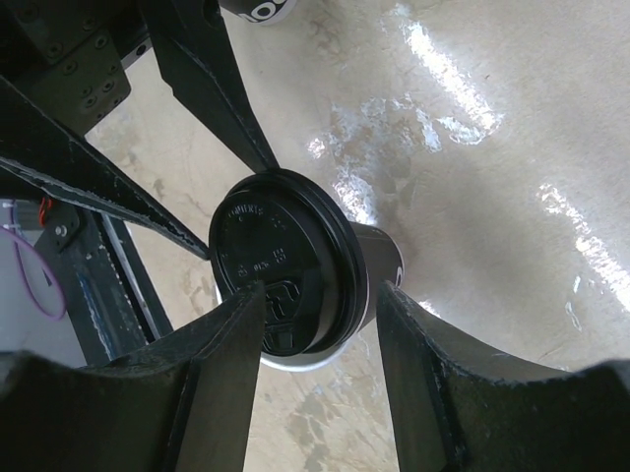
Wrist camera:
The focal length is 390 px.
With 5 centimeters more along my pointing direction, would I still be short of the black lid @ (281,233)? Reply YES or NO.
NO
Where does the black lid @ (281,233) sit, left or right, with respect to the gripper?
Going by the photo, left.
